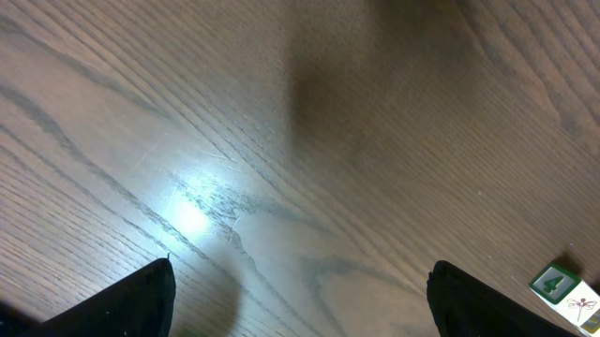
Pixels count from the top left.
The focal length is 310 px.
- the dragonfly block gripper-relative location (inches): right: 8, down: 5 and forward: 4
